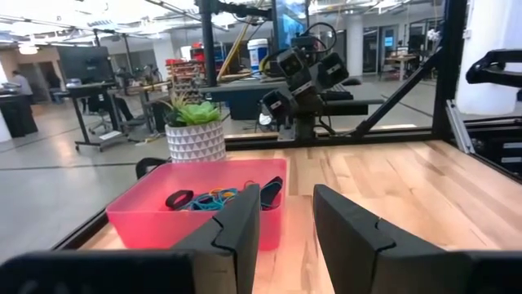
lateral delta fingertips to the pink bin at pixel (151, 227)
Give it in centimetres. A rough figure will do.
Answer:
Should be 16 centimetres left.
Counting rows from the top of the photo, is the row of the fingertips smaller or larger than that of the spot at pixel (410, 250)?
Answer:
The row number is smaller for the fingertips.
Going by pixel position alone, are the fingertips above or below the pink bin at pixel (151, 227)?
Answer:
In the picture, the fingertips are above the pink bin at pixel (151, 227).
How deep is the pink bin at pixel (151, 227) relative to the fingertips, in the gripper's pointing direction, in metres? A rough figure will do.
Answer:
The pink bin at pixel (151, 227): 0.21 metres.
